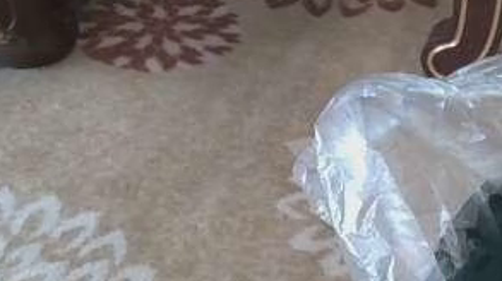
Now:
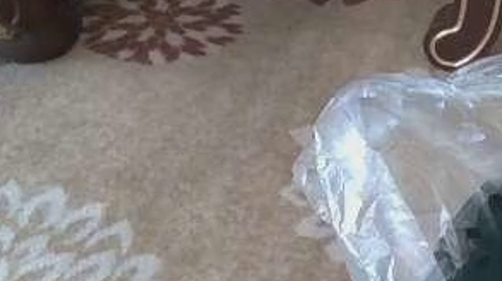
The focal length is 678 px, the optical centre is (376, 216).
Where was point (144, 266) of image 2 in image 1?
[138, 276]
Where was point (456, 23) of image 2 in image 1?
[454, 37]
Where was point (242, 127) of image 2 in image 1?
[238, 138]
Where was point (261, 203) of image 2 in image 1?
[256, 214]
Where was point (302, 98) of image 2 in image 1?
[299, 109]
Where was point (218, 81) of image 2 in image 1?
[215, 90]
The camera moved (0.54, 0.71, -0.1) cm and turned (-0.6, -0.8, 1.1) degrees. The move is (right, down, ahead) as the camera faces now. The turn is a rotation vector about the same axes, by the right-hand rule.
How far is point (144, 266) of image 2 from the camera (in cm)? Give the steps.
Match in image 1: (138, 276)
Lens distortion: small
With the camera's turn undone = (138, 276) rotated by (0.6, 0.8, -1.1) degrees = (150, 273)
Disparity in y = 273 - 266 = 7 px, too small to triangulate
Depth by eye ≈ 64.7 cm
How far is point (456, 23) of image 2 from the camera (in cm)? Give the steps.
Match in image 1: (454, 37)
Lens distortion: small
With the camera's turn undone = (454, 37) rotated by (0.6, 0.8, -1.1) degrees = (460, 28)
Disparity in y = 28 - 23 = 5 px, too small to triangulate
Depth by eye ≈ 87.5 cm
